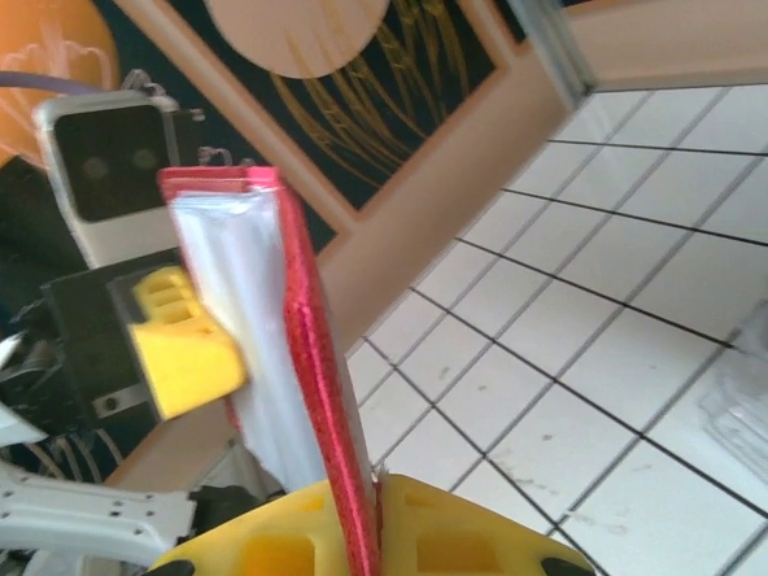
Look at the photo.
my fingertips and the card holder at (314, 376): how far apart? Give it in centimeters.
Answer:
4.3 cm
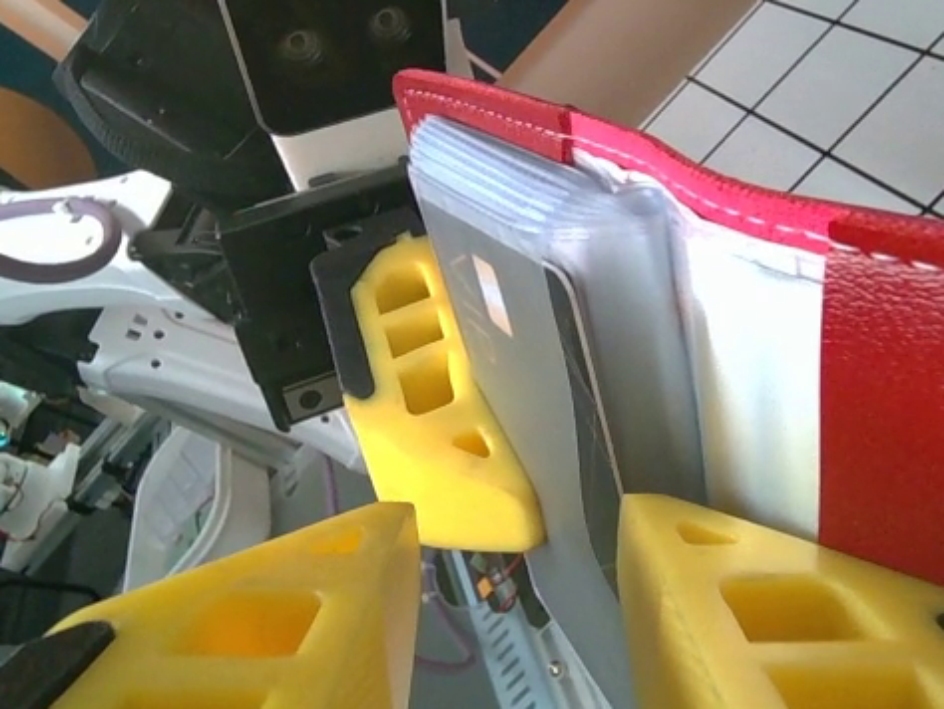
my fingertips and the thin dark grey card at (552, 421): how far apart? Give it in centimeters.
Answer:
1.7 cm
